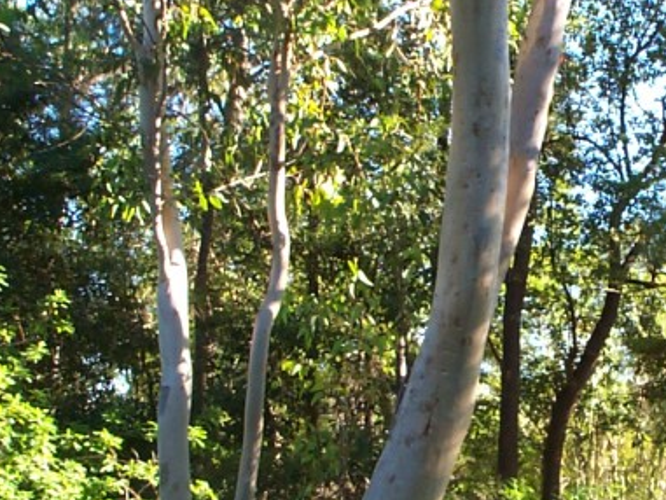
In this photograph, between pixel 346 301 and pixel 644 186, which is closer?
pixel 346 301

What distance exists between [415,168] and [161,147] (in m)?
4.03

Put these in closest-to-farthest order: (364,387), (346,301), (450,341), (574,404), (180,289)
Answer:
(450,341) < (180,289) < (346,301) < (364,387) < (574,404)

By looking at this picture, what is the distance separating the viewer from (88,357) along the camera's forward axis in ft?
50.0

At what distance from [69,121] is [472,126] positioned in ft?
27.1

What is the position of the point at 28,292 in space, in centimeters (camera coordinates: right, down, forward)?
(-286, 41, 1468)

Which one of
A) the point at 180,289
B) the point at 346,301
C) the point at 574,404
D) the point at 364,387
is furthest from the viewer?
the point at 574,404

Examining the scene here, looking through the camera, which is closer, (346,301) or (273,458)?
(346,301)

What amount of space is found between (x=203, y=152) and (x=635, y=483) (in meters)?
13.1

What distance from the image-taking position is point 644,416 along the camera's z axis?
17846mm

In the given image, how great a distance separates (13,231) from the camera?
587 inches

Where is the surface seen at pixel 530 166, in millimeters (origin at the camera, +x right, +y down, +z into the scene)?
(1070, -452, 8057)

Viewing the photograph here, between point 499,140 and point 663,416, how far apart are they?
1085 cm

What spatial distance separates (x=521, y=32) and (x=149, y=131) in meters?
3.30

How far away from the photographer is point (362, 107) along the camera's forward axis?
33.7 feet

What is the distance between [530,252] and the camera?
16131mm

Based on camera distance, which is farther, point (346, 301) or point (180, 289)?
point (346, 301)

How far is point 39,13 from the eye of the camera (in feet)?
47.3

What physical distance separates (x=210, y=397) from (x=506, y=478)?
3230mm

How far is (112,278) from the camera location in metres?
15.5

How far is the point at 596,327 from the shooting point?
16368mm

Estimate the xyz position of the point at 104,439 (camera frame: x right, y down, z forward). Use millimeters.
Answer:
(-1574, 1322, 10624)

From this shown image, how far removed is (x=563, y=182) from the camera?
1643 cm
